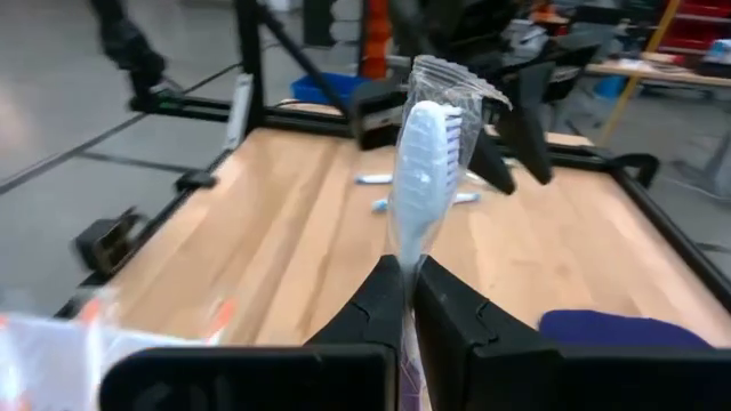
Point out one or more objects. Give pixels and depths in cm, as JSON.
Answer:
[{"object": "white toothbrush", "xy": [420, 171], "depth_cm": 9.9}]

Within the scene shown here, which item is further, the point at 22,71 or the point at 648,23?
the point at 22,71

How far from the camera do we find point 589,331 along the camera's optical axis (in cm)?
39.8

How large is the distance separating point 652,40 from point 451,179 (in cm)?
287.0

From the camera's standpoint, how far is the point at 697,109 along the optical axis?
4049 millimetres

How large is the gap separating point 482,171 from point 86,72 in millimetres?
4421

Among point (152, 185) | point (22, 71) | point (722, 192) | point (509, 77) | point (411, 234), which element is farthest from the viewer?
point (22, 71)

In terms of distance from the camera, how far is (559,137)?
0.841 m

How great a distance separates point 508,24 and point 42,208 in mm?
2320

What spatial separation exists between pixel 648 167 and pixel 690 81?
73.48 inches

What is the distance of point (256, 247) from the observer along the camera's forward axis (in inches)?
18.51

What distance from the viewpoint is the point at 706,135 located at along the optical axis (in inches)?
133.90

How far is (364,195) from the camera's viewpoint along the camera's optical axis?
589 mm

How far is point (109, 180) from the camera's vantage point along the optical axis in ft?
6.766

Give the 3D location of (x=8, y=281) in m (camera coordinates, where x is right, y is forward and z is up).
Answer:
(-1.418, 1.439, -0.294)

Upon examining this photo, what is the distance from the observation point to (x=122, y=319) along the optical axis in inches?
14.41

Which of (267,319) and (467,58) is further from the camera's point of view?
(267,319)

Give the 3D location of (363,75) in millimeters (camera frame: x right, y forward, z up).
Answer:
(-25, 2717, 970)
